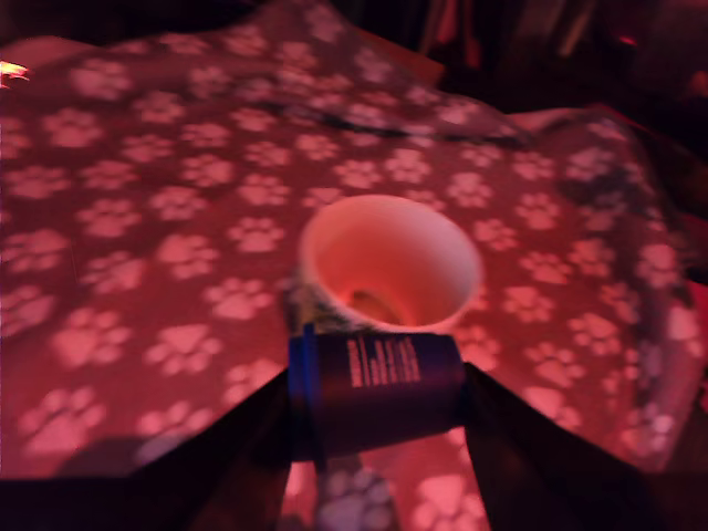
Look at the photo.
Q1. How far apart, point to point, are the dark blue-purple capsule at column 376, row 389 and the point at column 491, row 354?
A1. about 200 mm

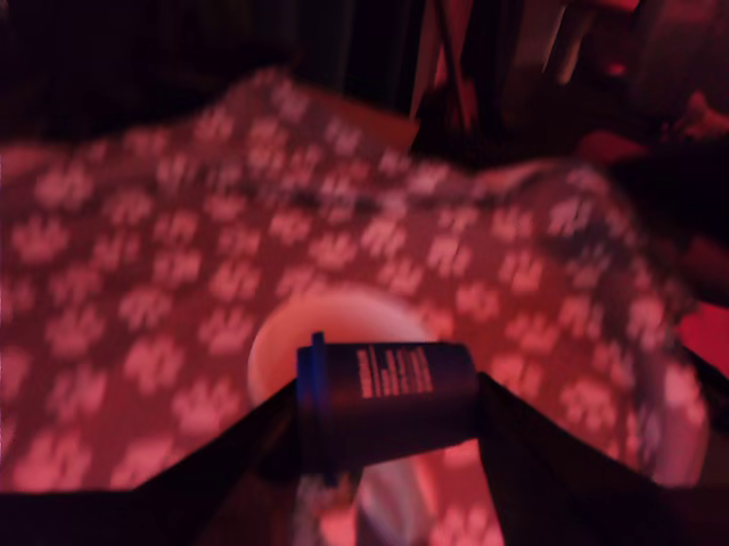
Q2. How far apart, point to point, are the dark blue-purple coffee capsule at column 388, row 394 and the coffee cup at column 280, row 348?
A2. about 139 mm

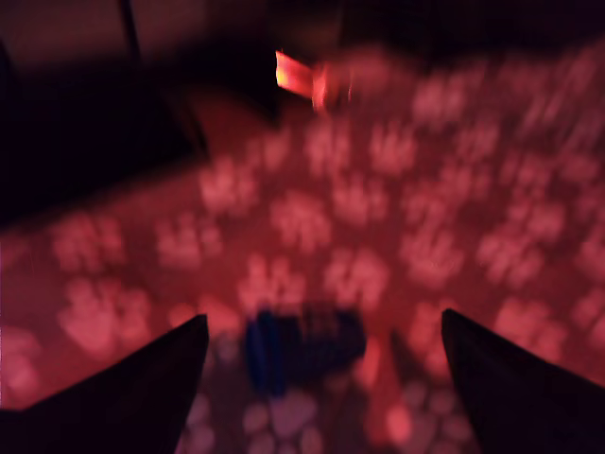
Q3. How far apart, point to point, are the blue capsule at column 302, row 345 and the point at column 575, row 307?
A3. about 142 mm

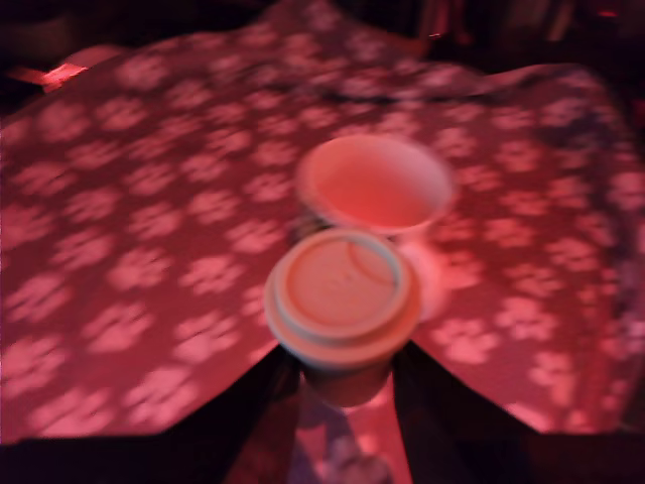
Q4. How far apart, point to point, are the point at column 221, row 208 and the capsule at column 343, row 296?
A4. about 252 mm

